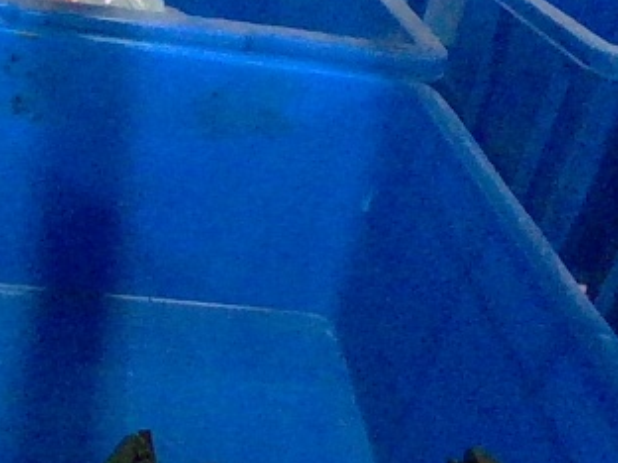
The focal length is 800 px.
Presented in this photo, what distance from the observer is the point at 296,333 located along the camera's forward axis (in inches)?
19.12

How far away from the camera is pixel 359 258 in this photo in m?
0.468

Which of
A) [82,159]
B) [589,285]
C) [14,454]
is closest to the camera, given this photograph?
[14,454]

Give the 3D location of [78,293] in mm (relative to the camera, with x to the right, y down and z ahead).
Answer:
(-141, 38, 470)

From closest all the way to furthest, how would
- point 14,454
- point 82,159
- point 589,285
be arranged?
point 14,454
point 82,159
point 589,285

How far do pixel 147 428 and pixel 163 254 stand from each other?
0.112 metres

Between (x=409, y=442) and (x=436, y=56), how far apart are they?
0.216m

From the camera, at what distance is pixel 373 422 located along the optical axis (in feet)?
1.381

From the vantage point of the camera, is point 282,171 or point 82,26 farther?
point 282,171

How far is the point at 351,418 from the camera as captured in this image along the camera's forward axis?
43.6 cm

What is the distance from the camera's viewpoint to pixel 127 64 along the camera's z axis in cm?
40.9

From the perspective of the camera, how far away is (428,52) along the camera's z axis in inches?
18.26

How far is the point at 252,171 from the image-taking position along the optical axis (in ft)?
1.479

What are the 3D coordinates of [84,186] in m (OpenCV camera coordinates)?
(-0.127, -0.025, 0.438)

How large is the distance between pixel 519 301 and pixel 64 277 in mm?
276

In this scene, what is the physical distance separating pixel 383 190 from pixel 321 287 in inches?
3.16

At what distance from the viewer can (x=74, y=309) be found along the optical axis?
1.501 feet

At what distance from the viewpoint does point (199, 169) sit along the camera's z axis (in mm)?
445

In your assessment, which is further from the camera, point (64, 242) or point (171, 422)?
point (64, 242)

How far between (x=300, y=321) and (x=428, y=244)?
0.136m

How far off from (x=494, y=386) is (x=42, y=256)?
273mm

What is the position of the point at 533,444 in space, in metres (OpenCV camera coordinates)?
(0.076, 0.073, 0.281)

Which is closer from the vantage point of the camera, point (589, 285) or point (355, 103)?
point (355, 103)
